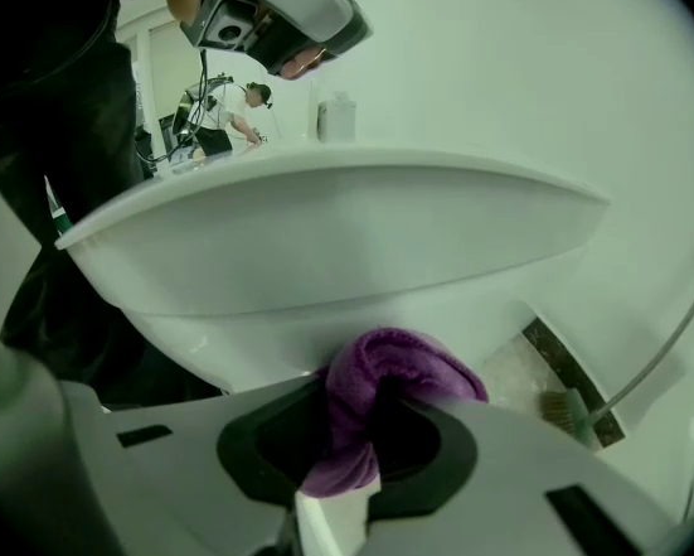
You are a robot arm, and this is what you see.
> distance from camera to point (323, 109)? Tell me briefly.
From the viewpoint of this photo, point (323, 109) is 84.3 centimeters away.
> Point (391, 136) further away than point (406, 121)?
Yes.
> Can you tell if point (446, 119) is more than 40 centimeters away from the camera?
Yes.
> Please estimate how far point (323, 109) lies from point (391, 136). Tell me briefly.
Taking depth into account, point (323, 109) and point (391, 136) are 44.2 centimeters apart.
> Give me the depth of point (319, 131). Tell me briefly.
In this image, the depth of point (319, 131) is roughly 95.2 centimeters.
> Based on this photo, what's the distance between point (319, 131) and point (446, 119)? Tell me briefly.
The 3D distance between point (319, 131) and point (446, 119) comes to 69.2 centimeters.
